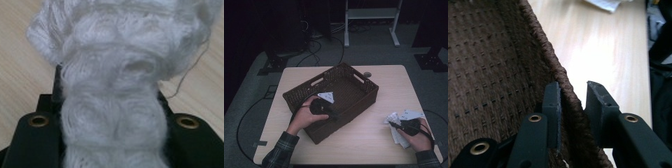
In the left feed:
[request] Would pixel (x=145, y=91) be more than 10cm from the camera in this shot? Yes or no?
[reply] no
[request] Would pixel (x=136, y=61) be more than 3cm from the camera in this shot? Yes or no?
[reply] yes
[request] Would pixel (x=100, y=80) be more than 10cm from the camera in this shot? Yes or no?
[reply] no
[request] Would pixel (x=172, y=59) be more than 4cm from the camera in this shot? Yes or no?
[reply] yes
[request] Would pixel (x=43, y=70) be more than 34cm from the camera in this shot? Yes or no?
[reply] no
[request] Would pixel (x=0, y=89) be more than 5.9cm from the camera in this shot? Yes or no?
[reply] yes
